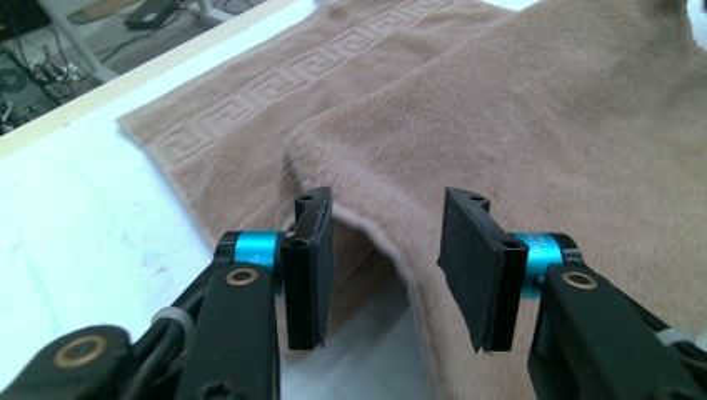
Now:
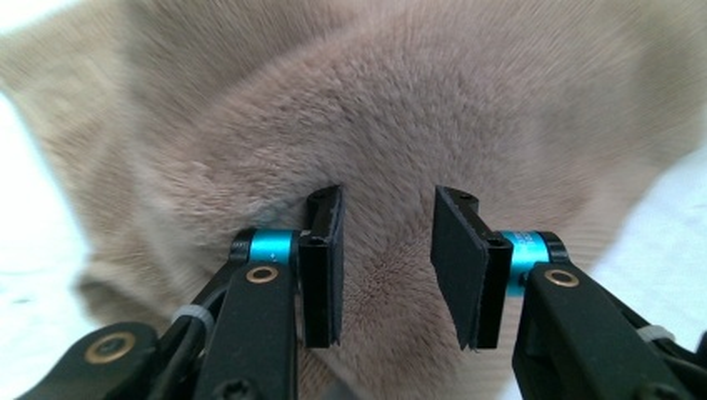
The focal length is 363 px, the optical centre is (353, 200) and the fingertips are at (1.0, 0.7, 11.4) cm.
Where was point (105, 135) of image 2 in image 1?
[209, 169]
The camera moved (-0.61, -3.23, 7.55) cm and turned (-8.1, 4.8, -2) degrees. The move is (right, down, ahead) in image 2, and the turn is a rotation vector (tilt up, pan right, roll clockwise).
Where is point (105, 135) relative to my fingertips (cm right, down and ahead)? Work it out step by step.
Same point in image 1: (209, 169)
Lens distortion: small
Without the rotation = (209, 169) rotated by (8.1, -4.8, 2) degrees = (171, 108)
Parallax in x = 171 - 105 = 66 px
Pixels from centre = 171 - 353 = -182 px
Depth = (focal length * move right - pixels from centre * move ahead) / parallax = (363 * (-0.61) - (-182) * 7.55) / 66 = (-221.43 - (-1374.1)) / 66 = 1152.67 / 66 = 17.5 cm
Right of the camera = (x - centre x) * depth / focal length = (105 - 353) * 17.5 / 363 = -12.0 cm
Down from the camera = (y - centre y) * depth / focal length = (135 - 200) * 17.5 / 363 = -3.1 cm
From the fingertips = (right, down, depth) - fingertips = (-12.0, -3.1, 17.5) - (1.0, 0.7, 11.4) = (-13.0, -3.8, 6.1) cm
Would closing now pinch that exact spot? no
